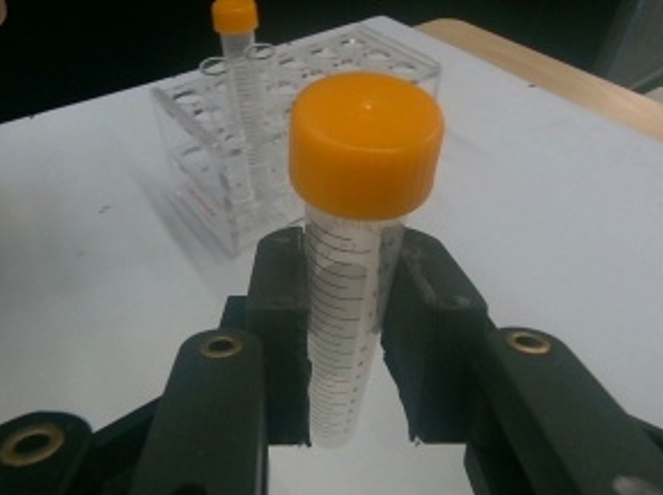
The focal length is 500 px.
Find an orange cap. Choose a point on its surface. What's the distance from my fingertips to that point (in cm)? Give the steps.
Where the fingertips would meet: pixel (348, 304), depth ≈ 11.2 cm
Orange cap: pixel (368, 120), depth ≈ 6.6 cm
Ahead = object depth − fingertip depth = 6.6 − 11.2 = -4.6 cm
Right of the fingertips ≈ -0.1 cm
Down from the fingertips ≈ -2.7 cm
Distance = √(ahead² + right² + down²) = √((-4.6)² + (-0.1)² + (-2.7)²) = 5.3 cm
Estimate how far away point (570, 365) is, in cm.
6.9
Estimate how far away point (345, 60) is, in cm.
31.1
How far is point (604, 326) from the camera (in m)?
0.252
